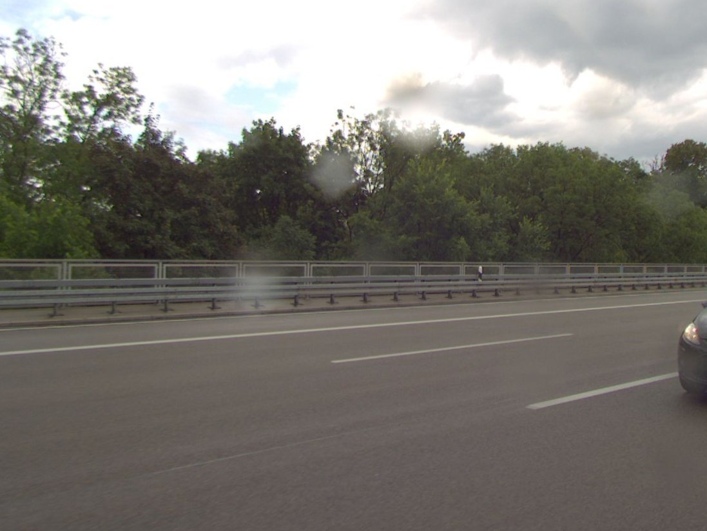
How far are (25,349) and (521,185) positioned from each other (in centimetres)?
4263

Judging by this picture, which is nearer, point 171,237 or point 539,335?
point 539,335

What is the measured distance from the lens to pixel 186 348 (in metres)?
10.9

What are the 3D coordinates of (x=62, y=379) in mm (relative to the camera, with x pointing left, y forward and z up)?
(3499, 8078, -1324)

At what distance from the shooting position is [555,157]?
4106 cm

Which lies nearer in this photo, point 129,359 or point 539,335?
point 129,359

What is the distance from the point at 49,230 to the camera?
21575 millimetres

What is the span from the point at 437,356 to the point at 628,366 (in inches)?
110

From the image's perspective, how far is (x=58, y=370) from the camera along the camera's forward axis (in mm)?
8807

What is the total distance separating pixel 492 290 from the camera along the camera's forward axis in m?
26.5

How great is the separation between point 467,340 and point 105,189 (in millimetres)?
21567

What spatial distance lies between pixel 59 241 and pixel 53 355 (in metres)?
12.2

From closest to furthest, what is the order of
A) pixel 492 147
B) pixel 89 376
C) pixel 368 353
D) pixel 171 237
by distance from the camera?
1. pixel 89 376
2. pixel 368 353
3. pixel 171 237
4. pixel 492 147

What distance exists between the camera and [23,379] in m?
8.10

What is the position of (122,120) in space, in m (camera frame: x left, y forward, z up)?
(12.46, 35.77, 7.53)

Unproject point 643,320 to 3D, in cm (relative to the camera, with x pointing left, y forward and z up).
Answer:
(-732, 1562, -133)

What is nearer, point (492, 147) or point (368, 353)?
point (368, 353)

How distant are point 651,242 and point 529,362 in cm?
3424

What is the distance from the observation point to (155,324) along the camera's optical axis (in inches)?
576

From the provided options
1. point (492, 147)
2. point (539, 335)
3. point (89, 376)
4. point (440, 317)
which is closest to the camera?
point (89, 376)

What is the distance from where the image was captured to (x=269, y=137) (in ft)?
155

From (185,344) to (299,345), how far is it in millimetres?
2015

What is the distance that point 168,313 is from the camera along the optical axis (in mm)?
16778
